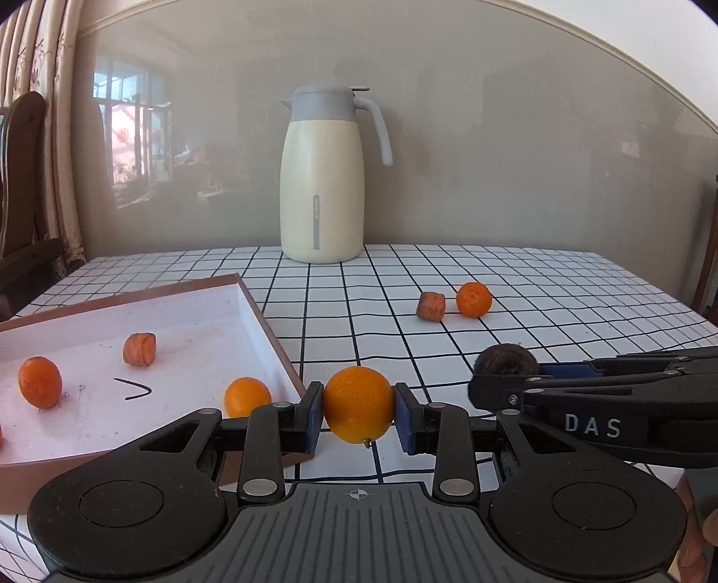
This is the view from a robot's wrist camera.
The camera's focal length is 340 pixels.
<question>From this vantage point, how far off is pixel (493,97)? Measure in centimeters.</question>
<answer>52.6cm.</answer>
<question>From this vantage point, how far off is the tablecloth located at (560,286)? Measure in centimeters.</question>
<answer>45.3cm.</answer>
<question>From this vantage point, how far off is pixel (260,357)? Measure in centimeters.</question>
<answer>26.8cm.</answer>
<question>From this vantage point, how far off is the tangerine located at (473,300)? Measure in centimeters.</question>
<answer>34.2cm.</answer>
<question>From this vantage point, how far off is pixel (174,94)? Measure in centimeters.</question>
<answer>46.8cm.</answer>
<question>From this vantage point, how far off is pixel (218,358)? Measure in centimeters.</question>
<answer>26.9cm.</answer>
